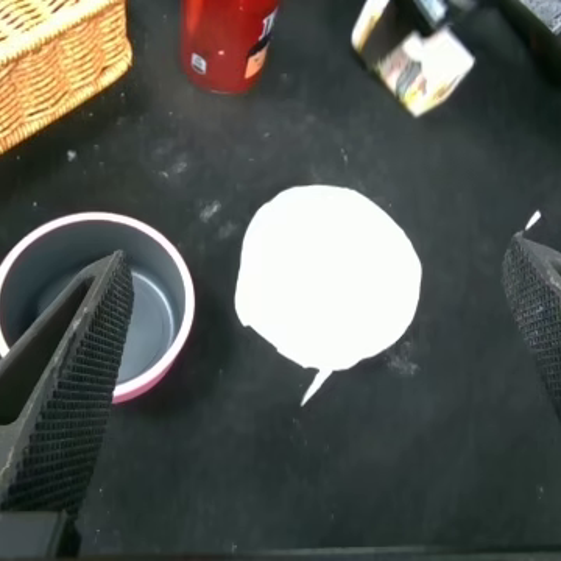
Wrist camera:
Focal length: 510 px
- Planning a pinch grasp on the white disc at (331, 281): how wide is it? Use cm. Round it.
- Roughly 10 cm
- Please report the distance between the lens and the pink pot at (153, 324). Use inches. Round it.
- Roughly 11 in
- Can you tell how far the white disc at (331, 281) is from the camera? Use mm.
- Roughly 276 mm
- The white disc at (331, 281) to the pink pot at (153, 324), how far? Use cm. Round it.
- Roughly 10 cm
